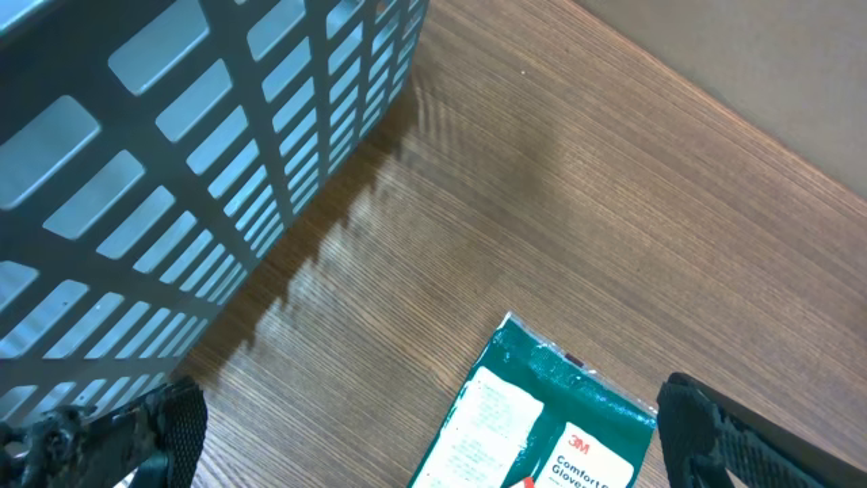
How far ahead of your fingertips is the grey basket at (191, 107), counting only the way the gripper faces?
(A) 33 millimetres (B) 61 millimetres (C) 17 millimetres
(B) 61 millimetres
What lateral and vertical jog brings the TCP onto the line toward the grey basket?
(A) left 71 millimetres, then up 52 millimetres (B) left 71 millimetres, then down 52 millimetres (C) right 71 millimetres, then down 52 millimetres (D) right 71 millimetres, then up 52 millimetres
(A) left 71 millimetres, then up 52 millimetres
